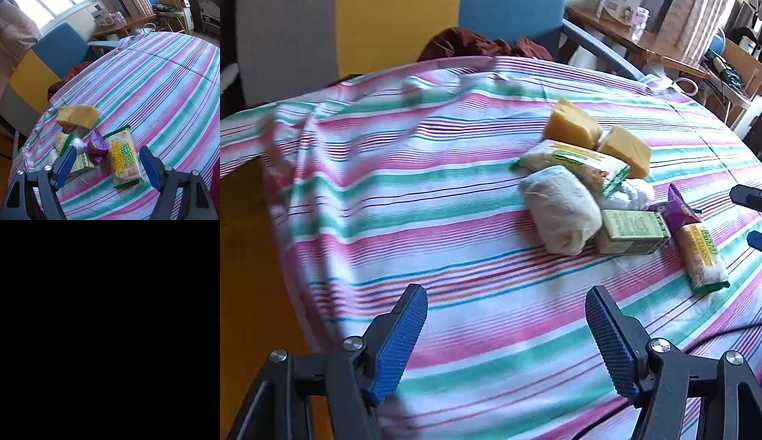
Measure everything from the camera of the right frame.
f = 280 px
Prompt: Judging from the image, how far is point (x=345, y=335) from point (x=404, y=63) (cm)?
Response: ~81.9 centimetres

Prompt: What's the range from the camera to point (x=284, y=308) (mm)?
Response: ~168 millimetres

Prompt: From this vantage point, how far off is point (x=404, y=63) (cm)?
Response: ~73.2 centimetres

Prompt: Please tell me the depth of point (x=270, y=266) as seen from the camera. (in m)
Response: ~0.184 metres

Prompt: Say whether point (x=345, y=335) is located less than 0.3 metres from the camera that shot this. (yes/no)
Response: yes

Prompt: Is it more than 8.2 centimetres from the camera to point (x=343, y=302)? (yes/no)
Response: yes

